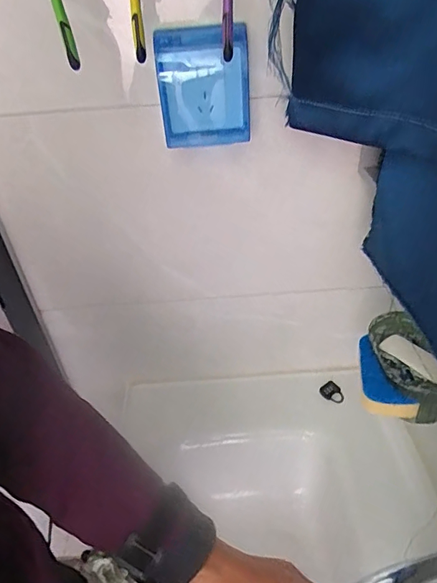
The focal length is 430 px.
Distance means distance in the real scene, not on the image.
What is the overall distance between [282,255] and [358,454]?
1.140ft

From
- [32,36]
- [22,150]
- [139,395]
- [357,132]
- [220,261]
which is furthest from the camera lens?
[139,395]

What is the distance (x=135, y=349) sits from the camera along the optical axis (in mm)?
762

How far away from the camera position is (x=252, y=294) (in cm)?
70.7

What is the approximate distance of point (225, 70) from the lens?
19.17 inches

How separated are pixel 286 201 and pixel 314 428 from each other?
0.40 metres

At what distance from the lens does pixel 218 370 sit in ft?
2.66

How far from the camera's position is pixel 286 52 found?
406mm

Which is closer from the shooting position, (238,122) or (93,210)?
(238,122)

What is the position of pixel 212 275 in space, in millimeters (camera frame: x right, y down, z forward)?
(-9, -25, 674)

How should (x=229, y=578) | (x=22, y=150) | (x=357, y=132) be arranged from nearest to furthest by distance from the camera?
(x=229, y=578) → (x=357, y=132) → (x=22, y=150)

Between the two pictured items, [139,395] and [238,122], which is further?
[139,395]

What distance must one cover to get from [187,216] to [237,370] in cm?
34.0

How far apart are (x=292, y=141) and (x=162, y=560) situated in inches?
19.16

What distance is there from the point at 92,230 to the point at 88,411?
30.4cm

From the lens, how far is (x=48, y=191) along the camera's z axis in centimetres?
59.2

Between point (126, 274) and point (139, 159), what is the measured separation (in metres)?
0.20

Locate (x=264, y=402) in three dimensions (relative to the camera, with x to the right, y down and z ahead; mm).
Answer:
(84, 204, 798)

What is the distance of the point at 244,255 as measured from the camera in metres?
0.67

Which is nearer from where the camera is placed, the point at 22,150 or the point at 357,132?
the point at 357,132

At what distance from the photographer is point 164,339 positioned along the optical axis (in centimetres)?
75.2

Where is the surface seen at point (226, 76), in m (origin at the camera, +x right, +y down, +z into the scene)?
(0.009, -0.244, 0.494)

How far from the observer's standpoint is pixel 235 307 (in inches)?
28.39
